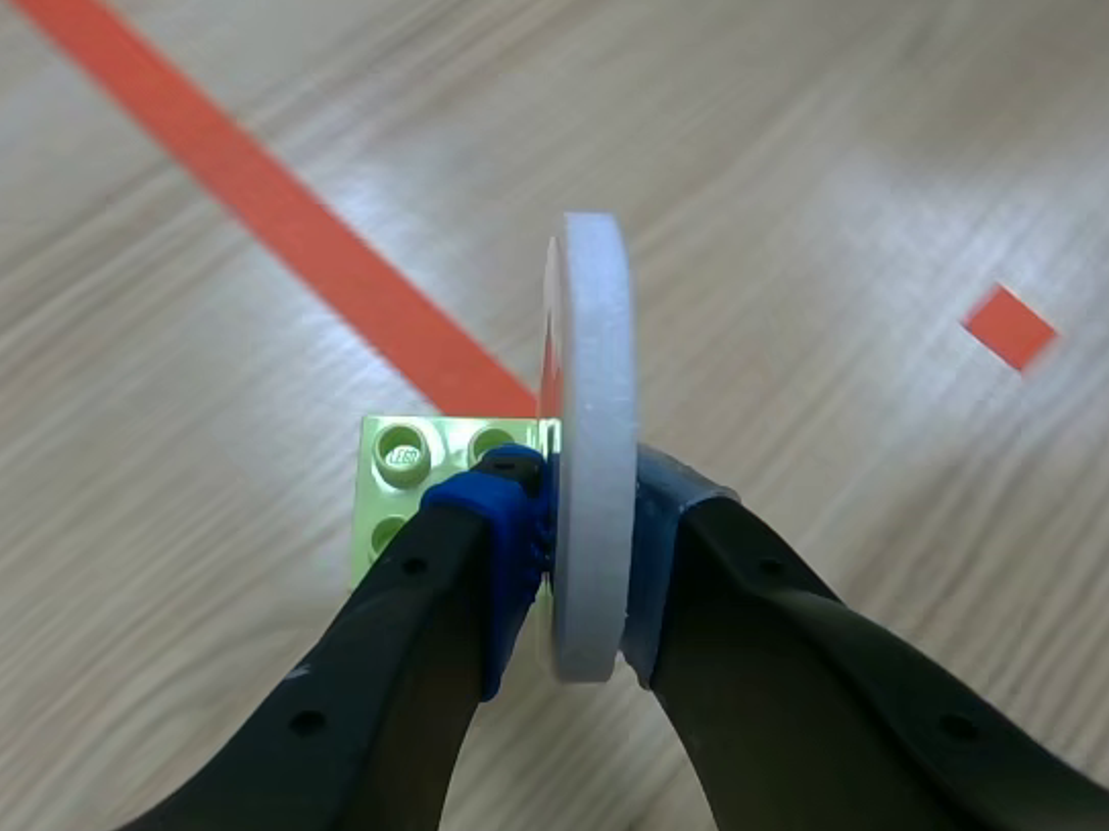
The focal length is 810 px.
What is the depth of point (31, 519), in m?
0.187
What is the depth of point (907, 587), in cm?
18.8
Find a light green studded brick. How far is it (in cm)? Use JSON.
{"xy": [409, 454], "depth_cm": 17.8}
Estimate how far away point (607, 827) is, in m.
0.168
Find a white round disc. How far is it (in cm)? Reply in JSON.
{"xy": [587, 386], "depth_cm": 11.1}
